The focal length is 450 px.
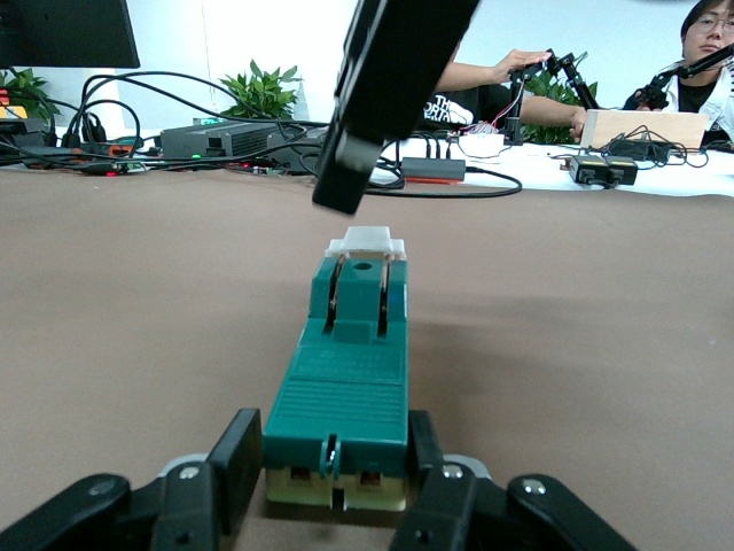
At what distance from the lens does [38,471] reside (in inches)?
6.06

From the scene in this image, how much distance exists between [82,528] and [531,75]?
147.0 cm

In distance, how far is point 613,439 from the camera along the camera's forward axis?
17.4cm

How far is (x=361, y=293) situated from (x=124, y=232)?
0.31m

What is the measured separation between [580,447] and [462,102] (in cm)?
187.5

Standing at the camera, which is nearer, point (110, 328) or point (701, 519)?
point (701, 519)

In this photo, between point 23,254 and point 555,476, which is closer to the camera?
point 555,476

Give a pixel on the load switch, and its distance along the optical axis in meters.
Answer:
[342, 379], 0.155 meters

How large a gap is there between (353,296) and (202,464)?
0.09m

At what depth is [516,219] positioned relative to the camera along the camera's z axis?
463mm

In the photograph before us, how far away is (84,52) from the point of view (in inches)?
29.14

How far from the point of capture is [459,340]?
0.790ft

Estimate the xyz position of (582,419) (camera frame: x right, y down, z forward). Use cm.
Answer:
(8.9, 5.8, 18.5)

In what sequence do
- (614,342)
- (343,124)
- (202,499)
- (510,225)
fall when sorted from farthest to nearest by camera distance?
(510,225) → (614,342) → (343,124) → (202,499)

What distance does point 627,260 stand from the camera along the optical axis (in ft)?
1.18

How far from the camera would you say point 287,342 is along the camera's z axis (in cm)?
23.5

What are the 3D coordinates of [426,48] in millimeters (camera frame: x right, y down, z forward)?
(16, -67, 128)

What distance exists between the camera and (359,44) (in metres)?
0.15
